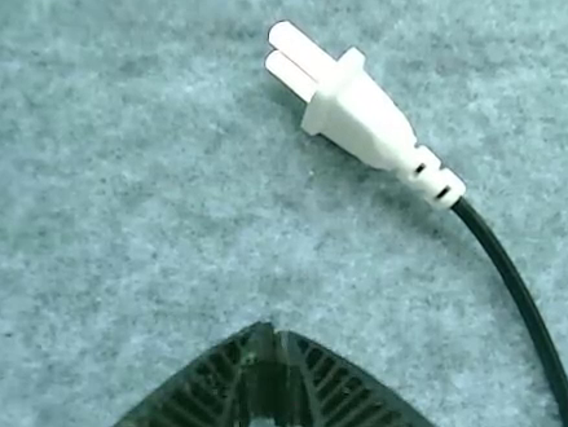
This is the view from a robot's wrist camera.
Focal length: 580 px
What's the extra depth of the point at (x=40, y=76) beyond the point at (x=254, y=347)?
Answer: 32 millimetres.
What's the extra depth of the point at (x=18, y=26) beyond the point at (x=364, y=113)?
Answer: 22 millimetres.
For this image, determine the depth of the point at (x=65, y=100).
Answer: 140 millimetres.
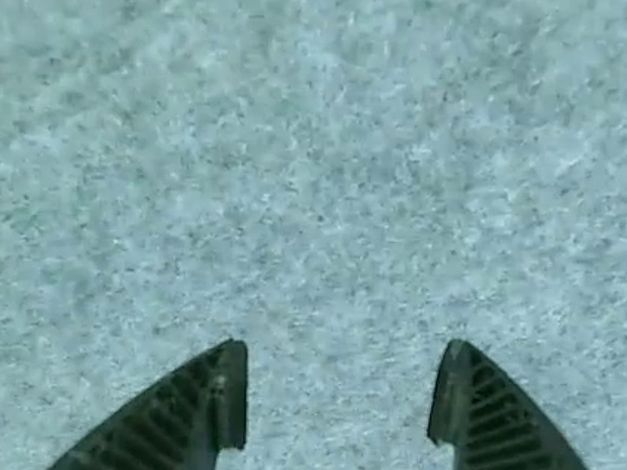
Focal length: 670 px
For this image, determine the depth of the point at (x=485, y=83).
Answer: 159 millimetres.
